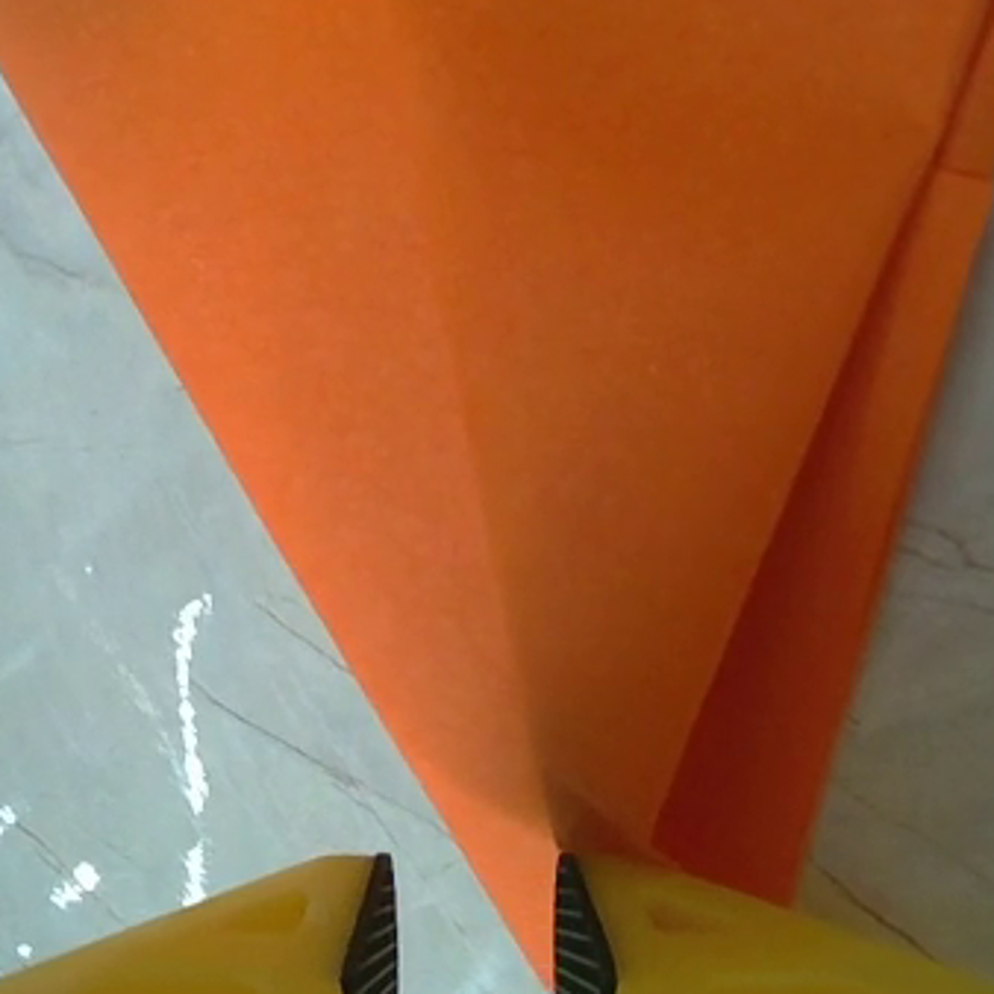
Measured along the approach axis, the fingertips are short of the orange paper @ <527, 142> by 0.4 in.
